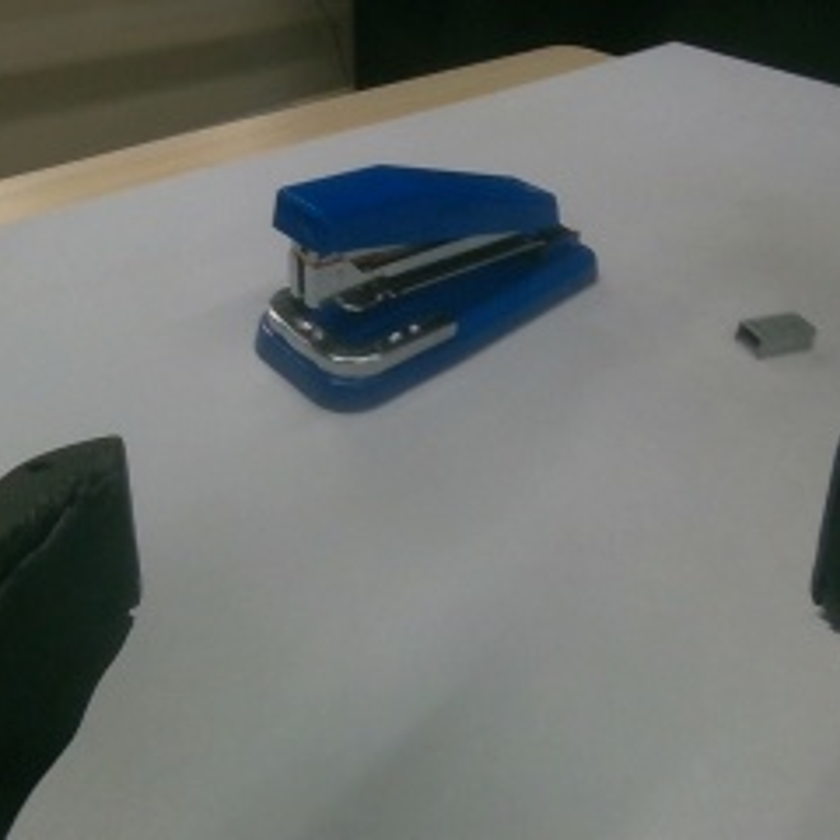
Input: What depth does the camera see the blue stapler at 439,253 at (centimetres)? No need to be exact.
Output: 26 cm or so.
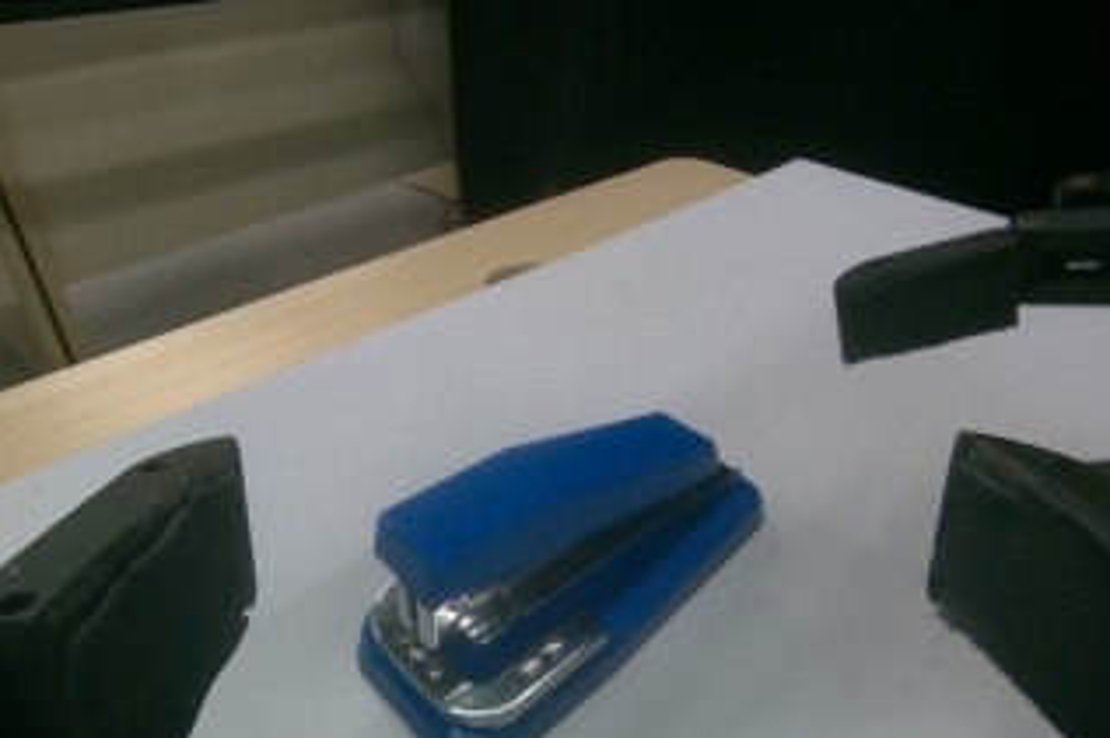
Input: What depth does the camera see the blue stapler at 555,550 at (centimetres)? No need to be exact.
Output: 19 cm or so.
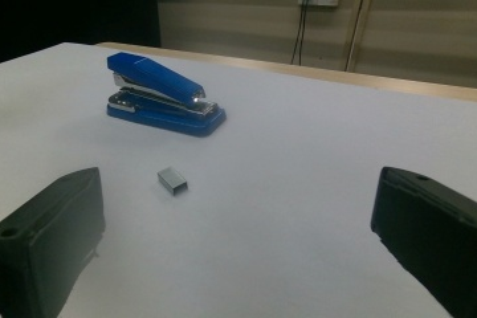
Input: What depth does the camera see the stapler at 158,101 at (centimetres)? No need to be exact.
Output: 30 cm or so.
